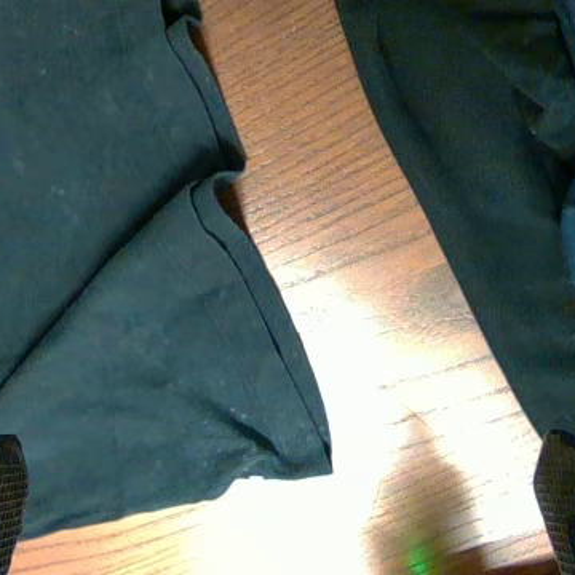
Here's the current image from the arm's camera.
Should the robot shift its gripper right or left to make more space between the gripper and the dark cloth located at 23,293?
right
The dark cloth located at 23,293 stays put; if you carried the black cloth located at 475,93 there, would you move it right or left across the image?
left
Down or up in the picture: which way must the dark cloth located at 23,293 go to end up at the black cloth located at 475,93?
up
